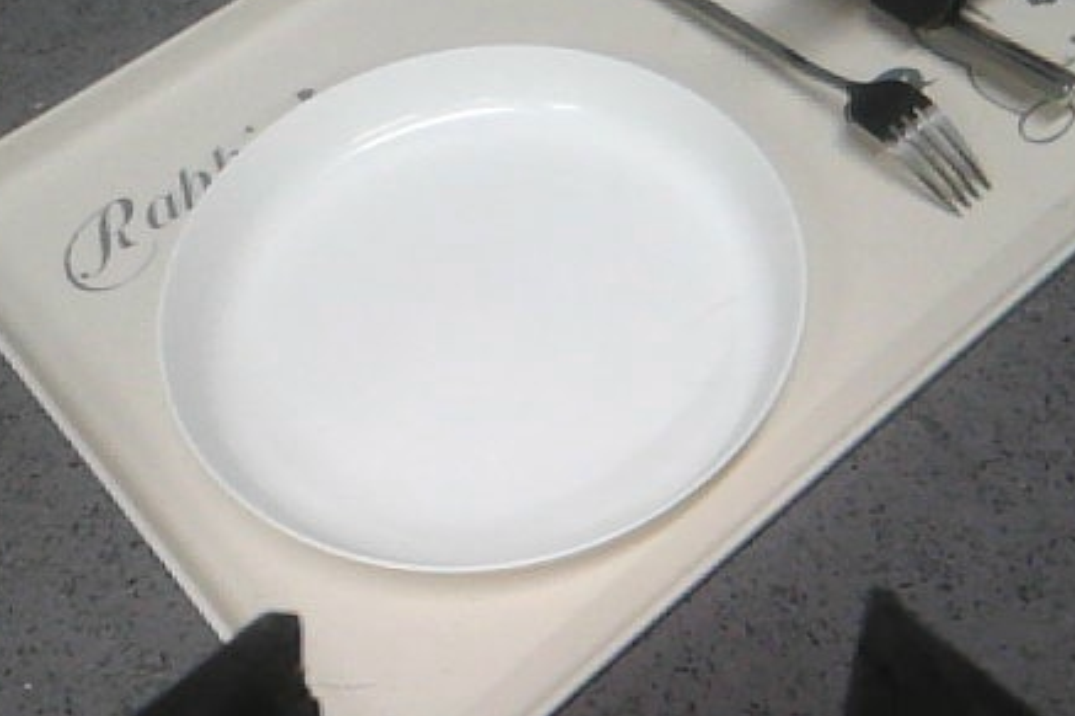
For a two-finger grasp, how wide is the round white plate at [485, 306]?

18.2 cm.

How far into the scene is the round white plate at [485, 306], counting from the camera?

35.8 cm.

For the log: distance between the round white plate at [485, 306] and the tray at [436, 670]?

11.2 cm.

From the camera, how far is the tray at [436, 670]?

30.4 cm.

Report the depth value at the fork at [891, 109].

37.5 cm.

